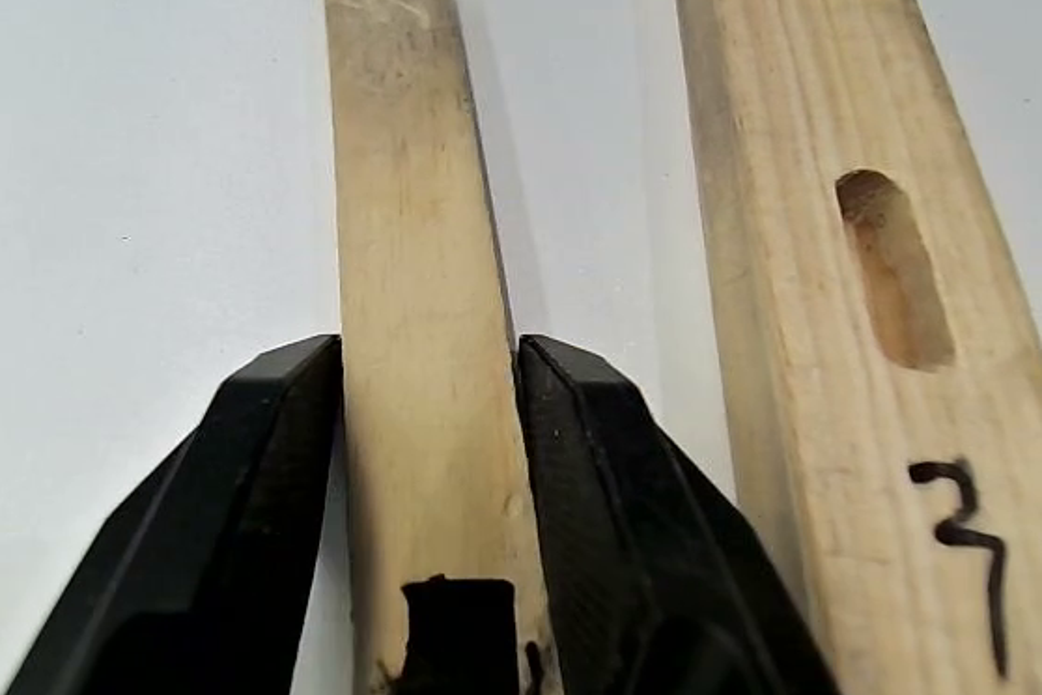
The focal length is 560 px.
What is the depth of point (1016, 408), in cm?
7.7
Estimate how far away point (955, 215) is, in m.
0.090
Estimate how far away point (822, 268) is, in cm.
8.7
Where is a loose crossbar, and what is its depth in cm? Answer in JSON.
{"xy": [409, 172], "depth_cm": 10.3}
